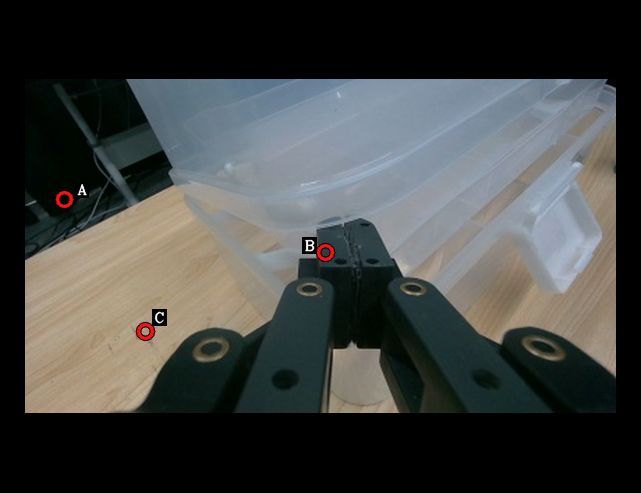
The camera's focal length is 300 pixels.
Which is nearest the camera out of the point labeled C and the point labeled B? The point labeled B.
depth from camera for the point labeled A 164.1 cm.
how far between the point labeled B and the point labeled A 210.4 cm.
